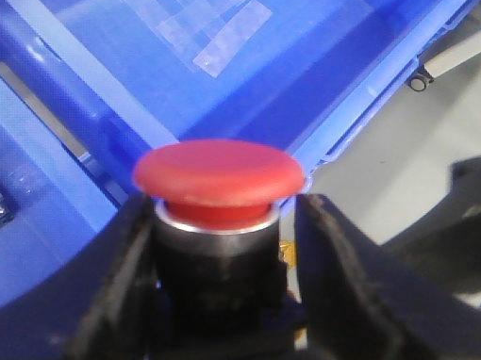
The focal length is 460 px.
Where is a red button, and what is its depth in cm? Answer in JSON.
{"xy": [218, 184], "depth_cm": 8.3}
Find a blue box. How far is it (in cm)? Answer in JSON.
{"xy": [161, 30], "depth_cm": 49.6}
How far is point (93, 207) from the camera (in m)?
0.236
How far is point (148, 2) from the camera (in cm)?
50.6
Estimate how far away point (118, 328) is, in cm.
7.0
